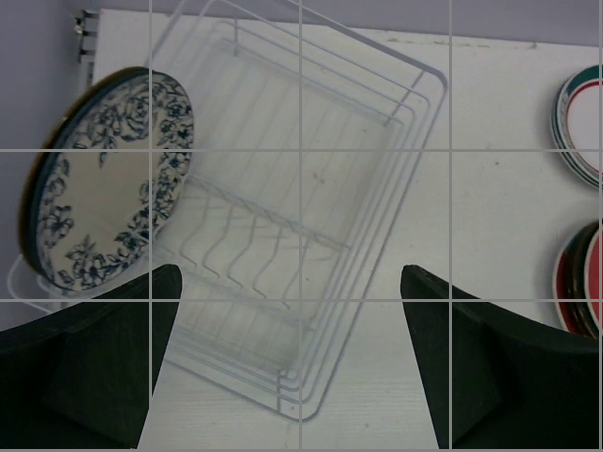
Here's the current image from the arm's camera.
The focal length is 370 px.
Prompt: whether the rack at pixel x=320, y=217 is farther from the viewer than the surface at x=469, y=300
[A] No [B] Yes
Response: [B] Yes

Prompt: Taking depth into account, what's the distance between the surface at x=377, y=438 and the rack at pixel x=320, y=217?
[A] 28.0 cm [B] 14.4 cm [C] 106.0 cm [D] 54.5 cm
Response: [A] 28.0 cm

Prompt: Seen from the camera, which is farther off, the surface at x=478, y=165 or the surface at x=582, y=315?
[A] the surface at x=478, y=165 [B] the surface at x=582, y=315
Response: [A] the surface at x=478, y=165

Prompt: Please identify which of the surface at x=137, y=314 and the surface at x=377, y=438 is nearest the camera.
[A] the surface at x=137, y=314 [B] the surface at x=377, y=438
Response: [A] the surface at x=137, y=314

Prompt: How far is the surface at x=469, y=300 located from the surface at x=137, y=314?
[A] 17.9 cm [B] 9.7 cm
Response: [B] 9.7 cm

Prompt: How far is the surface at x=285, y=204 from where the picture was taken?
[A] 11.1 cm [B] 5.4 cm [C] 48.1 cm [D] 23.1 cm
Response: [C] 48.1 cm

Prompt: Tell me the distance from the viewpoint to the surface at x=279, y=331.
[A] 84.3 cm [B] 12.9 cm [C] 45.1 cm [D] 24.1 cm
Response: [C] 45.1 cm

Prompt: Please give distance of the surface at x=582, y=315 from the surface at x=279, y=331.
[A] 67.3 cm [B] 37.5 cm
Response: [B] 37.5 cm

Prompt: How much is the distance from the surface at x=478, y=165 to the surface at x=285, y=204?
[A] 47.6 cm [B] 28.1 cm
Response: [B] 28.1 cm

